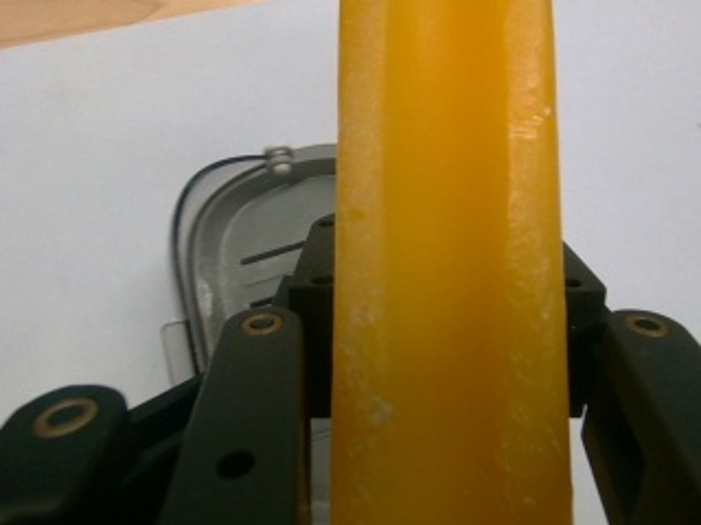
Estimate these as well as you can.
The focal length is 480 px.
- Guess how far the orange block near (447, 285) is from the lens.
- 7.0 centimeters
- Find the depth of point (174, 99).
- 22.1 centimeters
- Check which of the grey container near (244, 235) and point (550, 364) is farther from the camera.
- The grey container near (244, 235)
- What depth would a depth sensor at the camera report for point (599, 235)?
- 22.0 centimeters
